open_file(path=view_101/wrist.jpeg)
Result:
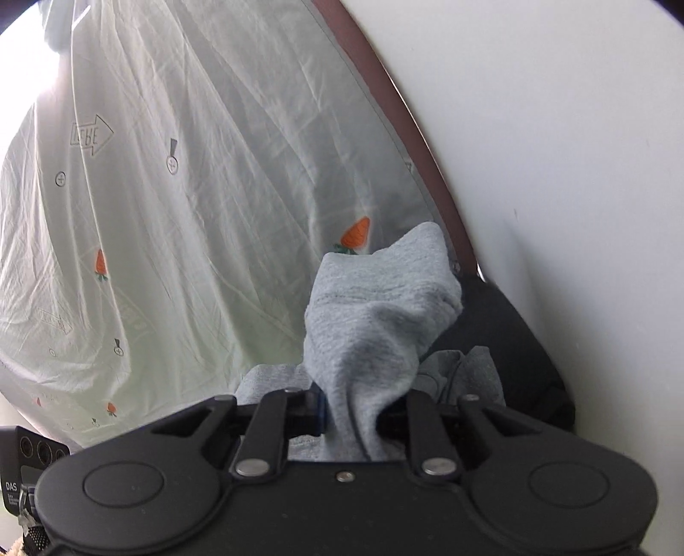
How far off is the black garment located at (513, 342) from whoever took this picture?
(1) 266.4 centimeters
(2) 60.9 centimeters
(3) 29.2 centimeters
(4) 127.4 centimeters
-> (3)
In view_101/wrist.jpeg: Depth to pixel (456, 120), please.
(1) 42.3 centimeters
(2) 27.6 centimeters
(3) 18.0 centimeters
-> (3)
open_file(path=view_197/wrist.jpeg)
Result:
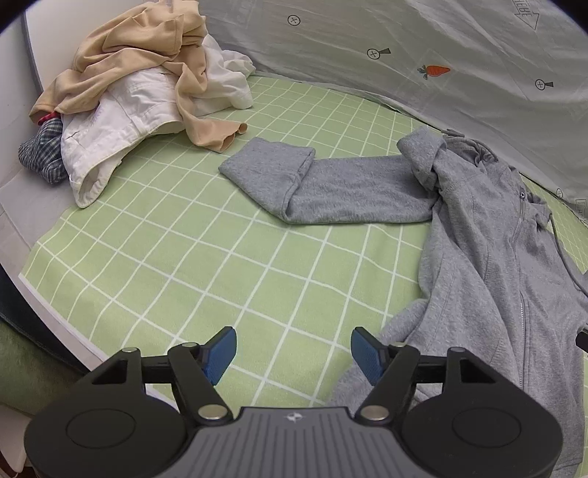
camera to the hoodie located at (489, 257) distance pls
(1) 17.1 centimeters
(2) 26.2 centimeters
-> (2)
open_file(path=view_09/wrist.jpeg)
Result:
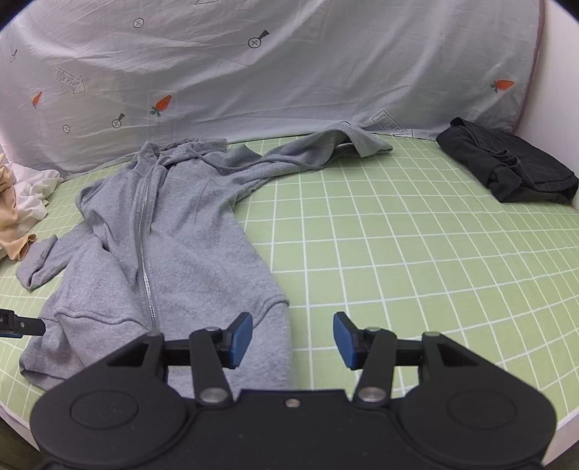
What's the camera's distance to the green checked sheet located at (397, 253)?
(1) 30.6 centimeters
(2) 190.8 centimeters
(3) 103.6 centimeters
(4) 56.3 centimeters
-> (1)
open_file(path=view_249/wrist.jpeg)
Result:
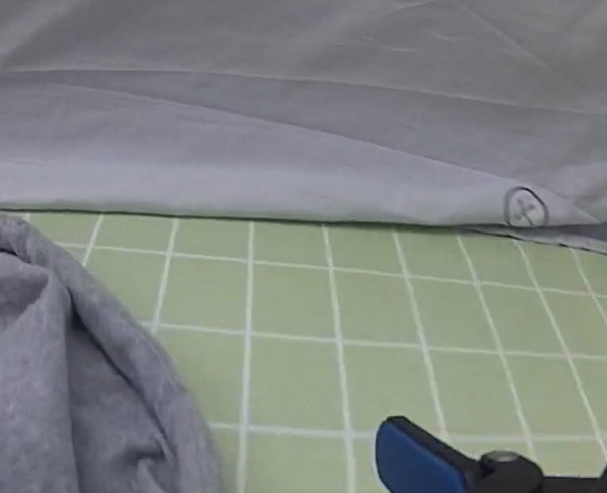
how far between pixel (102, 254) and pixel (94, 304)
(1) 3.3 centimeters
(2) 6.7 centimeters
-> (2)
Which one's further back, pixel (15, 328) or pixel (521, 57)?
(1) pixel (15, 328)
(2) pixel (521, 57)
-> (2)
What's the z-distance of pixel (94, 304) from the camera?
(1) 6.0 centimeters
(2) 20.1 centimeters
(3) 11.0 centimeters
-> (2)
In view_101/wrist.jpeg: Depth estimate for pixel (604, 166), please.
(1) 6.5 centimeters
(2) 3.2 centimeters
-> (1)
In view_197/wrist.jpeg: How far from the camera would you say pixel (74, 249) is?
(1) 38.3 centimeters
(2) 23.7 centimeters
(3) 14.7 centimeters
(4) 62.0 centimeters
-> (2)
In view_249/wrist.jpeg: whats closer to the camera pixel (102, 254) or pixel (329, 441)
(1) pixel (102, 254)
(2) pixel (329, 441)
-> (2)
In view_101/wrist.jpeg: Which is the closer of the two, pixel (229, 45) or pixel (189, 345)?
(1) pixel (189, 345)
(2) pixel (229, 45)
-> (2)
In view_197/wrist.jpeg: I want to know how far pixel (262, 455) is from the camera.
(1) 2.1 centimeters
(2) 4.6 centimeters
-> (2)
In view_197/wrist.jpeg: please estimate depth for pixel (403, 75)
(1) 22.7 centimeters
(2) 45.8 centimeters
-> (2)
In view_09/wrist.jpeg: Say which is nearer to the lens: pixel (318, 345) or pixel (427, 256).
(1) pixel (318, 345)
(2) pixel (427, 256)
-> (1)
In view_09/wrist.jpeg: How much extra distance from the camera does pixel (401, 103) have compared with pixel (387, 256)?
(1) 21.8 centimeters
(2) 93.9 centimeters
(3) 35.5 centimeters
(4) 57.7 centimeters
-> (1)
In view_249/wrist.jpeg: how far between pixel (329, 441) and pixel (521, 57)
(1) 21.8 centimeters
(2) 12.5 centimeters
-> (1)
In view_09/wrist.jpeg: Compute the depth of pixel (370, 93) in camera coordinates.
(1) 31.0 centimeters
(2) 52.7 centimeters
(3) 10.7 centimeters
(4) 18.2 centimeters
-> (2)
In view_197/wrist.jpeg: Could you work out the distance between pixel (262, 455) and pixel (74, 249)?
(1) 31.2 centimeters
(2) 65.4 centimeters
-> (1)
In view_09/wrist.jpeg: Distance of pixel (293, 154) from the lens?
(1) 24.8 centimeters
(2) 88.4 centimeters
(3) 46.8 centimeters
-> (3)
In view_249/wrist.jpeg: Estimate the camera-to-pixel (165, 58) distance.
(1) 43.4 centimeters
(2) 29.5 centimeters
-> (2)
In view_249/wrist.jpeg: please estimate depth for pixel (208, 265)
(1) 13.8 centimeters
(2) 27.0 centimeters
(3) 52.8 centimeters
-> (2)
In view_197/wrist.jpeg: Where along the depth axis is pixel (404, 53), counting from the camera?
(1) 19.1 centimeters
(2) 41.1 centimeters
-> (2)
